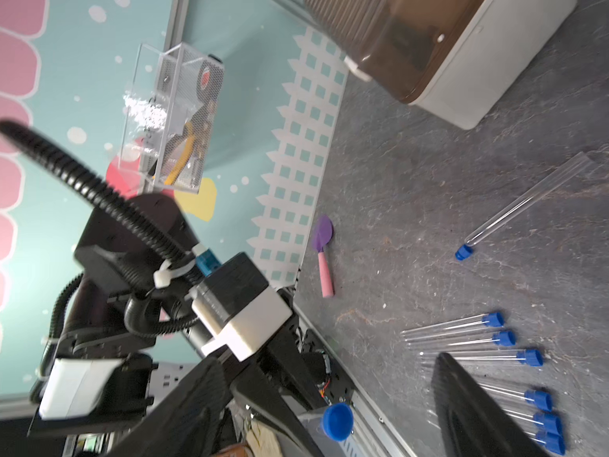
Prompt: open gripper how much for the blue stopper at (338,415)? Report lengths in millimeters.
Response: 17 millimeters

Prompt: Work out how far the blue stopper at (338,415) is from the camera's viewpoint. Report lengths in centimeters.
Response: 14.2 centimeters

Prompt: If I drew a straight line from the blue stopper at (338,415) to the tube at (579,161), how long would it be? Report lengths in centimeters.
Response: 33.4 centimeters

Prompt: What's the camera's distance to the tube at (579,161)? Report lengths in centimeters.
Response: 27.7 centimeters

